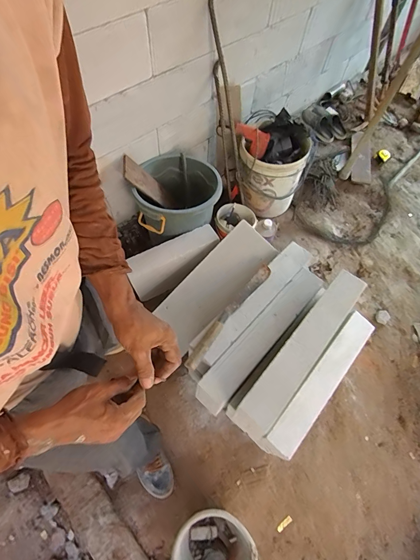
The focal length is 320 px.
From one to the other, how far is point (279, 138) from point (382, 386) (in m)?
1.18

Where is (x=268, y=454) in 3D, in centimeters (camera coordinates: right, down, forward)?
(21.5, 64.3, 117.8)

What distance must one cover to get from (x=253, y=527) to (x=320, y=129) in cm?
197.2

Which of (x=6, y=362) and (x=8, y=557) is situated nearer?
(x=6, y=362)

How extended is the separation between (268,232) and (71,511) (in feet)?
4.46

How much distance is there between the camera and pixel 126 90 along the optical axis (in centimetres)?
108.0

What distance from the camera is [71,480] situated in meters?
1.10

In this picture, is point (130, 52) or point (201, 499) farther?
point (201, 499)

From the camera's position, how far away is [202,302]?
1.21 metres

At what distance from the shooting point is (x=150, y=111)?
4.039 feet

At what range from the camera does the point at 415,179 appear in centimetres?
186.8

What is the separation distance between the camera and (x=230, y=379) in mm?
1002

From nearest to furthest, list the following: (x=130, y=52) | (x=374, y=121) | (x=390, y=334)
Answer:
1. (x=130, y=52)
2. (x=390, y=334)
3. (x=374, y=121)

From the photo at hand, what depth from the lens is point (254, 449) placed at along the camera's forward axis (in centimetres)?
118.0

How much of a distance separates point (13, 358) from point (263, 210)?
146.5 centimetres

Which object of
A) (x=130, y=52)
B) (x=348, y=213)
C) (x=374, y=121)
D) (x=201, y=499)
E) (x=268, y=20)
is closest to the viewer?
(x=130, y=52)

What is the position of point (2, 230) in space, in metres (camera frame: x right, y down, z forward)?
(-0.161, -0.038, 0.248)

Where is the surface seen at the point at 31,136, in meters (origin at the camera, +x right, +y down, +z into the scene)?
(-0.134, -0.108, 0.240)

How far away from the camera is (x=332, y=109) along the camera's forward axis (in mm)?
2007

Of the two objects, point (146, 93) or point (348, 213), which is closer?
point (146, 93)

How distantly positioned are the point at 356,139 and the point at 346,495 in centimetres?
183.9

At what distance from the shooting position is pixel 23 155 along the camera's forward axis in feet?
0.77

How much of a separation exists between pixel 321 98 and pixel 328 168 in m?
0.63
